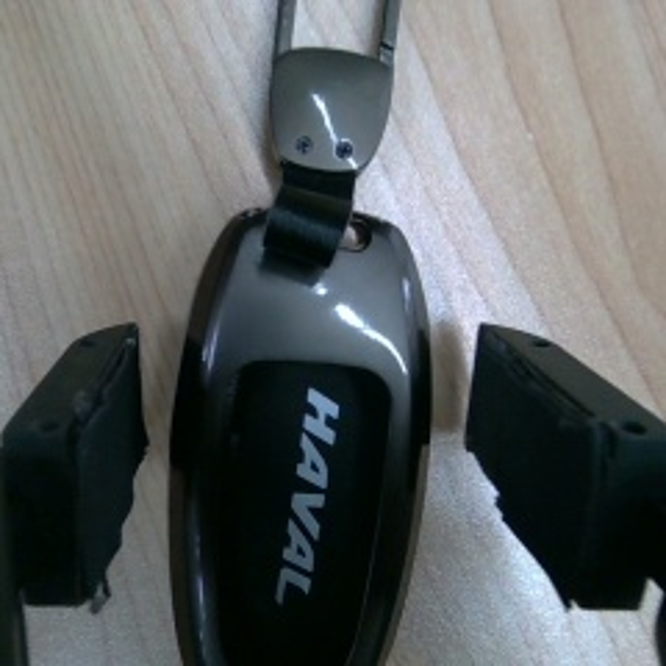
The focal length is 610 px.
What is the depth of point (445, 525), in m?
0.112
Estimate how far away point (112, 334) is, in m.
0.089
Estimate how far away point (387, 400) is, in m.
0.094
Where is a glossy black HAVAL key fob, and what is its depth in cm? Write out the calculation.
Pixel: (301, 412)
Endpoints: (173, 437), (425, 437)
Apparent size = 425 - 173 = 252 px
Real size ~ 3.7 cm
Depth = focal length * real size / apparent size = 610 * 3.7 / 252 = 9.0 cm
